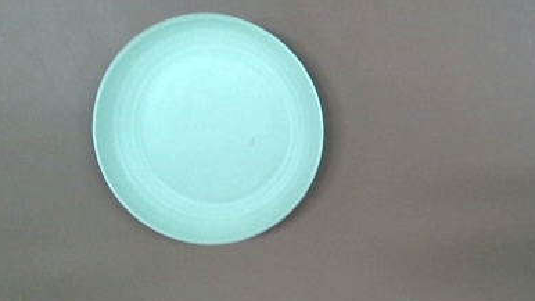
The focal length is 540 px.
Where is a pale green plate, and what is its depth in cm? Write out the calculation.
Location: (208, 128)
Edge pixels: (92, 129), (323, 129)
Apparent size = 323 - 92 = 231 px
Actual size ~ 22.8 cm
Depth = focal length * actual size / apparent size = 540 * 22.8 / 231 = 53.3 cm
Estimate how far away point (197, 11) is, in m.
0.54
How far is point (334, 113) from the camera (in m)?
0.55
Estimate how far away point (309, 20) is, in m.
0.54
